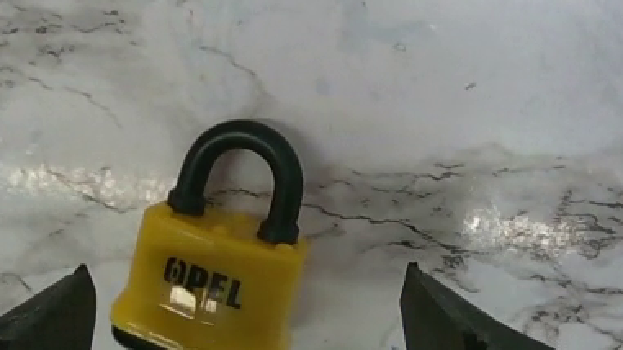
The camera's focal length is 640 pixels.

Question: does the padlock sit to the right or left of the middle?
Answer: Left.

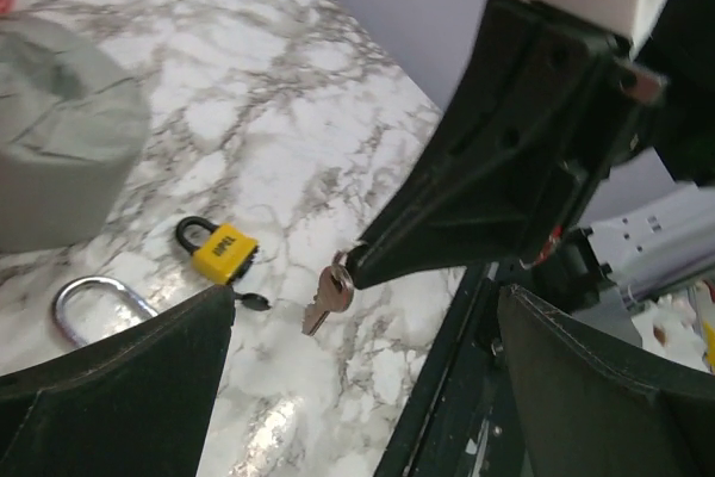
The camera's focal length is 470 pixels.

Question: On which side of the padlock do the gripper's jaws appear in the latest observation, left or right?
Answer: Right.

